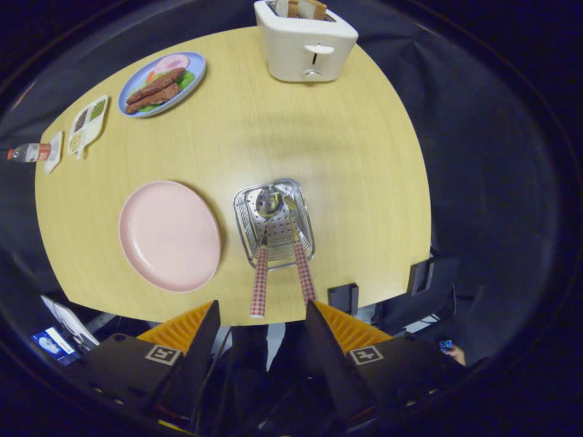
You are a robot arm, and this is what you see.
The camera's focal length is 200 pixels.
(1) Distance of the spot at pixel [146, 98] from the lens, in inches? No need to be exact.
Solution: Around 8 inches.
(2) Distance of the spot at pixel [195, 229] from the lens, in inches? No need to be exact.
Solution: Around 11 inches.
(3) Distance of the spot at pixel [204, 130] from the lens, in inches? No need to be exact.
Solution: Around 10 inches.
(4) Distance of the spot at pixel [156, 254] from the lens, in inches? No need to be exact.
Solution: Around 11 inches.
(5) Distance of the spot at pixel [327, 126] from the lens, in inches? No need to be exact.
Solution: Around 11 inches.
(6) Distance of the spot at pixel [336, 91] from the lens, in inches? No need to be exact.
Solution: Around 11 inches.
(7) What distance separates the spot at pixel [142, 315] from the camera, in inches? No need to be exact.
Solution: Around 12 inches.
